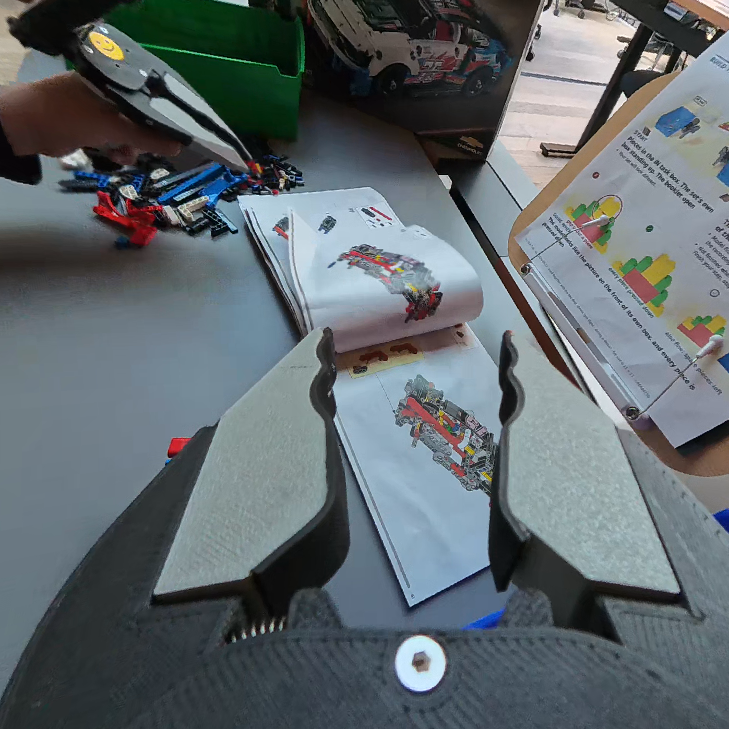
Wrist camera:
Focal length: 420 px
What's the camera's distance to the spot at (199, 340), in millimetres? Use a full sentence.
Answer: From the viewpoint of this photo, the spot at (199, 340) is 441 mm away.
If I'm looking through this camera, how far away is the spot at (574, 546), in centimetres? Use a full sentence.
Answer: Measured from the camera, the spot at (574, 546) is 6.3 cm away.
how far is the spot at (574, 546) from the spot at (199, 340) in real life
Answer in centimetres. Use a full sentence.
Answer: The vector from the spot at (199, 340) to the spot at (574, 546) has a length of 42.7 cm.
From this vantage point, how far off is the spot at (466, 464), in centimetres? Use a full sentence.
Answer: From the viewpoint of this photo, the spot at (466, 464) is 38.0 cm away.
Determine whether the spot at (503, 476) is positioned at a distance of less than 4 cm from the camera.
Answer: no
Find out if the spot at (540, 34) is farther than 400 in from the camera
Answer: no
